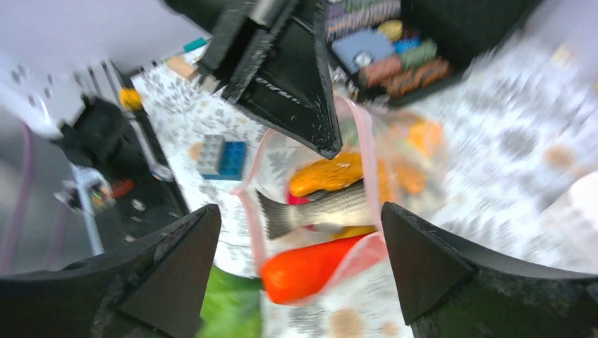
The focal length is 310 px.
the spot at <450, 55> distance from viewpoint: 53.3cm.
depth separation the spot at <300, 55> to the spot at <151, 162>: 34.6cm.
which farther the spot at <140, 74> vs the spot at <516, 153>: The spot at <140, 74>.
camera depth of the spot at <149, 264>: 8.2cm.
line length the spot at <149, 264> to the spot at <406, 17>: 67.2cm.
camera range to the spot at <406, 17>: 60.8cm.
